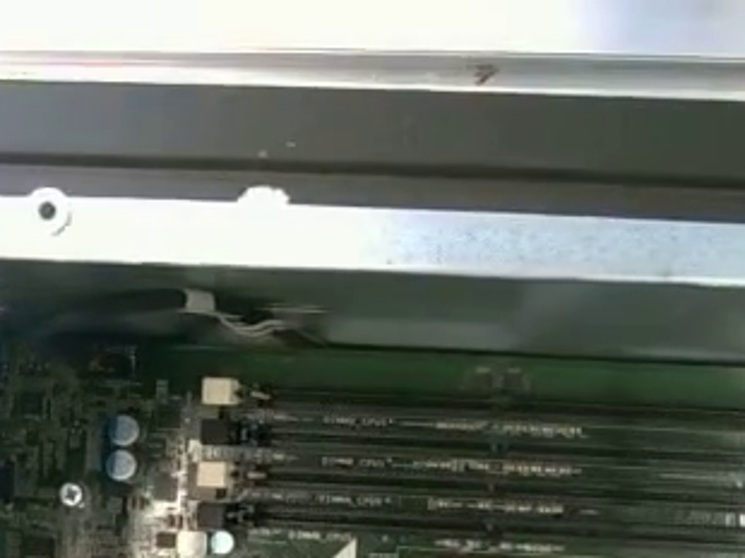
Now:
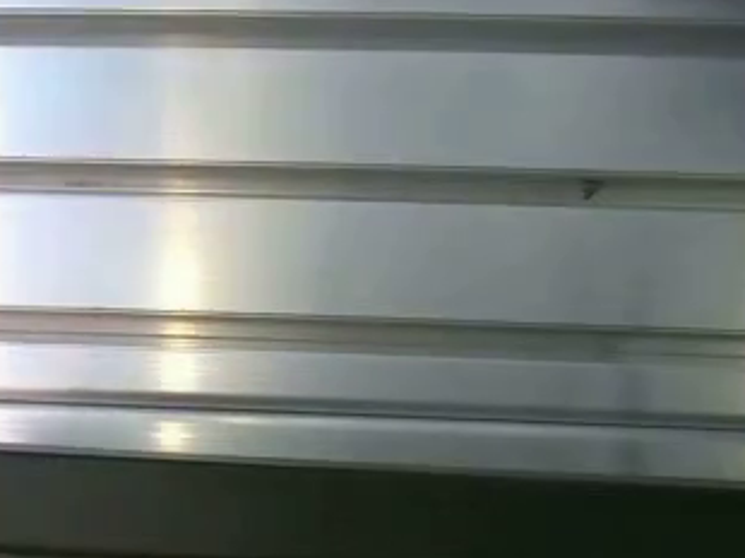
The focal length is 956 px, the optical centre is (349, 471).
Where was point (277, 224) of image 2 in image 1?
hidden
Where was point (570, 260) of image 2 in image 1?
hidden
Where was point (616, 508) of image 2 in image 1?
[307, 106]
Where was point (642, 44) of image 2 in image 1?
out of view
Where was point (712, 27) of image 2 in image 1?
out of view
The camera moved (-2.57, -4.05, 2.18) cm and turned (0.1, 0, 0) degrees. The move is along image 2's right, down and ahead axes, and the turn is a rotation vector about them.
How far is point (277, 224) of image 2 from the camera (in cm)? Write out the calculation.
In image 1: hidden, so can't triangulate
Estimated depth ≈ 24.6 cm
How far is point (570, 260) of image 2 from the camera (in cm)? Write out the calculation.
In image 1: hidden, so can't triangulate
Estimated depth ≈ 24.9 cm
